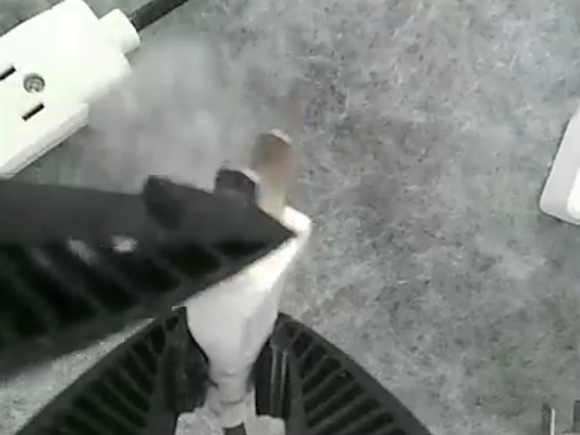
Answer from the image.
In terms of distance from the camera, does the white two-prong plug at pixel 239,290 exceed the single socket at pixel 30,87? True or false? False
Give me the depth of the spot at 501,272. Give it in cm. Around 23.1 cm
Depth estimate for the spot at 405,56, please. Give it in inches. Around 8.5 in
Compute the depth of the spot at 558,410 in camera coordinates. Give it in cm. Around 24.1 cm
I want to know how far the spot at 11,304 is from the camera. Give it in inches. Around 2.8 in
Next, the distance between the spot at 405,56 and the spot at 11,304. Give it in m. Around 0.171 m
